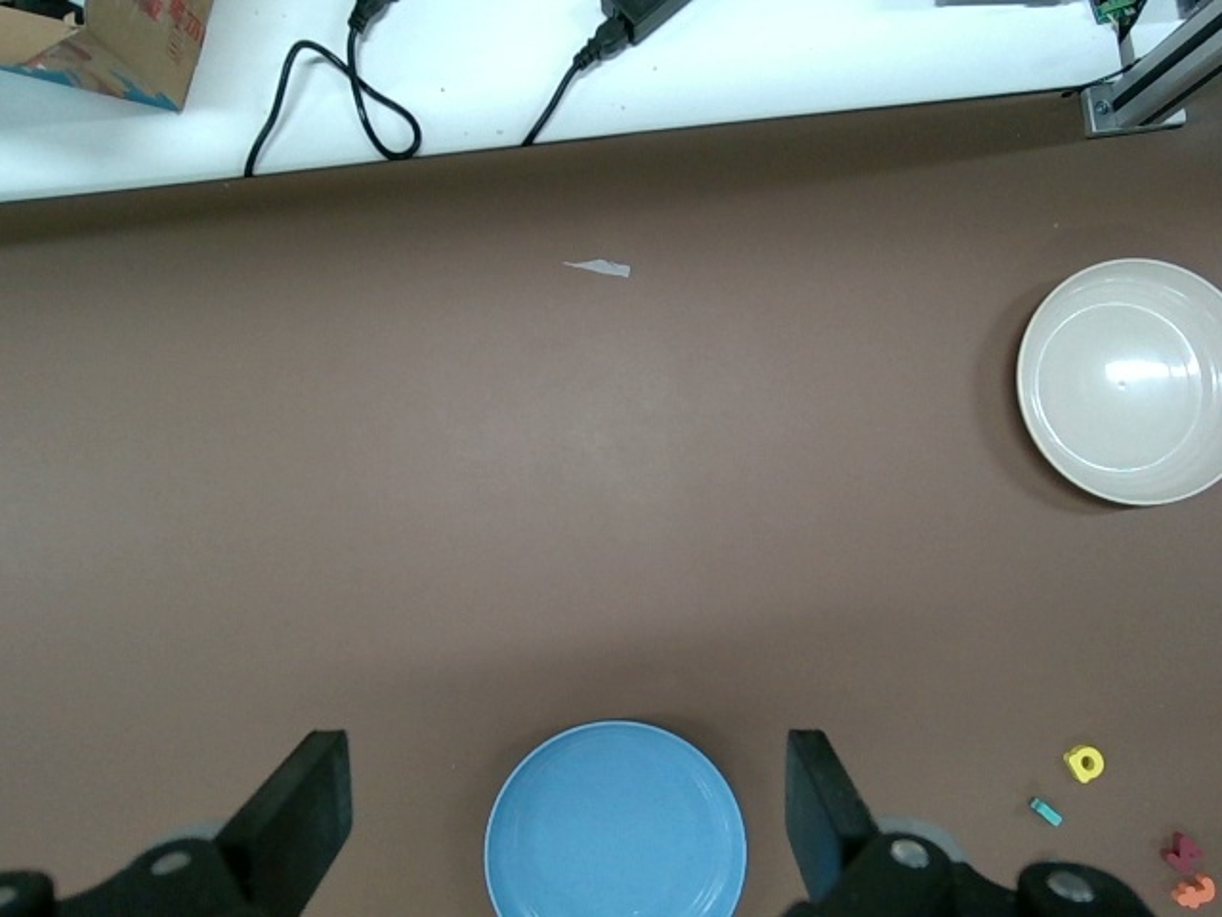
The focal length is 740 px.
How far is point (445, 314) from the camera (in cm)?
60.0
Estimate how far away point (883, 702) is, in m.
0.58
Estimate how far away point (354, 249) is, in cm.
60.2
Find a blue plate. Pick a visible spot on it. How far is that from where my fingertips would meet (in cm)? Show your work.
Where the fingertips would meet: at (570, 746), depth ≈ 16.4 cm
Blue plate: at (617, 822), depth ≈ 57.3 cm
Forward = object depth − fingertip depth = 57.3 − 16.4 = 40.9 cm
Right of the fingertips ≈ 1.1 cm
Down from the fingertips ≈ 21.4 cm
Total distance = √(forward² + right² + down²) = √(40.9² + 1.1² + 21.4²) = 46.2 cm
